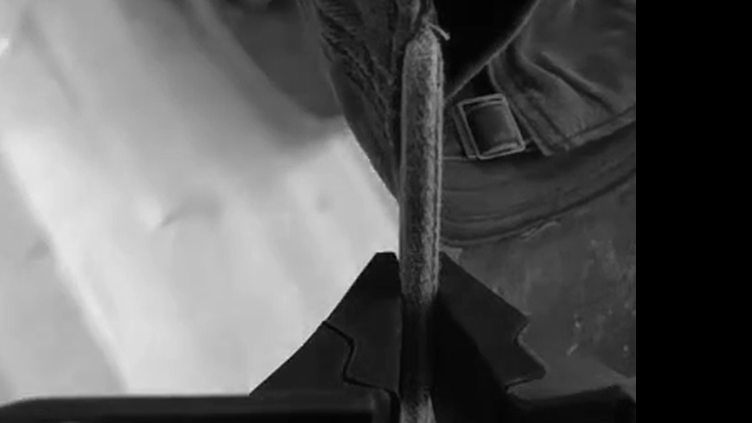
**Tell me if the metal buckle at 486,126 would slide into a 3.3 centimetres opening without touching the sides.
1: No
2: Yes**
2

